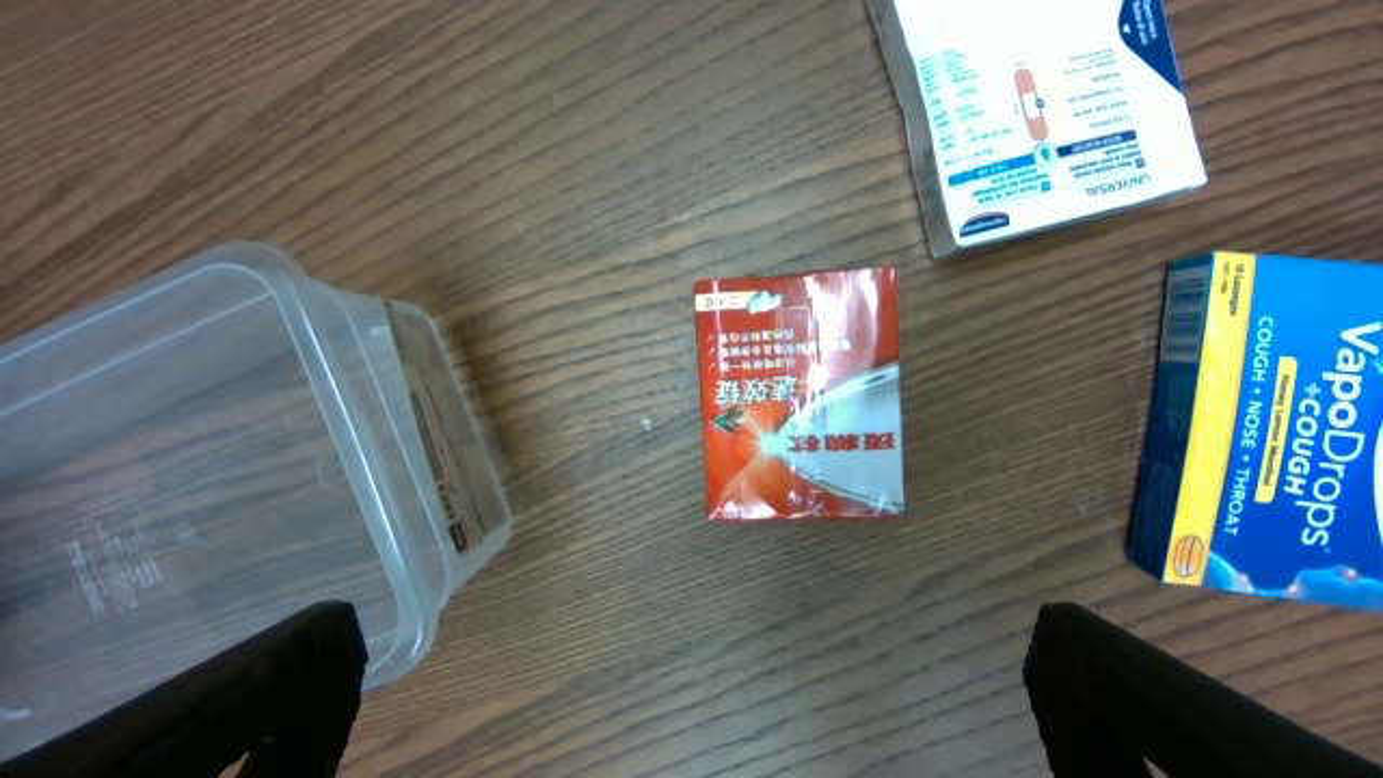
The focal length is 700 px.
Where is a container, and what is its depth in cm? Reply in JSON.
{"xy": [251, 472], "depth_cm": 31.0}
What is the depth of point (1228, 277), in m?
0.23
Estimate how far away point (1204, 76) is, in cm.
24.8
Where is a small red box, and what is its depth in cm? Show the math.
Location: (794, 331)
Endpoints: (795, 277), (806, 517)
Size in pixels = sqrt((806 - 795)^2 + (517 - 277)^2) = 240 px
Actual size ≈ 8.4 cm
Depth = focal length * actual size / size in pixels = 700 * 8.4 / 240 = 24.5 cm
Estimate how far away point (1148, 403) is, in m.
0.26
